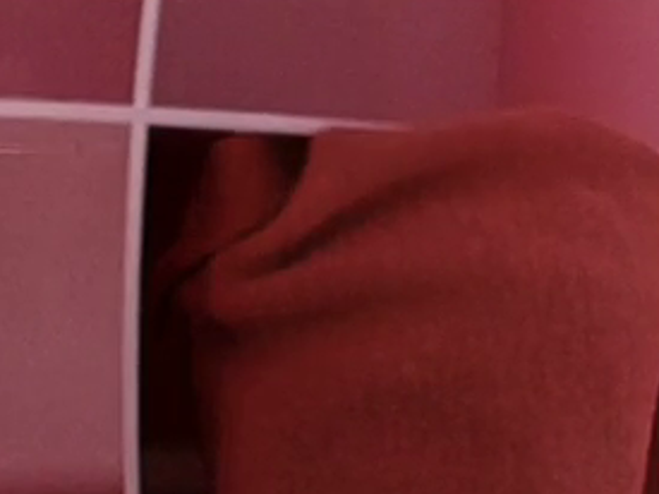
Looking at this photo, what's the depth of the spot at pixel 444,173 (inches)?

~3 inches

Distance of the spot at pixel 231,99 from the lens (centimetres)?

~12 centimetres

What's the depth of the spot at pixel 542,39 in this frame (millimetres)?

~117 millimetres

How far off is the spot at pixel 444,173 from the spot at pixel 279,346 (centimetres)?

~2 centimetres

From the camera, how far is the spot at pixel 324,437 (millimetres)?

~65 millimetres

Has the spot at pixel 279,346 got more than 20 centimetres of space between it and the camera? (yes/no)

No

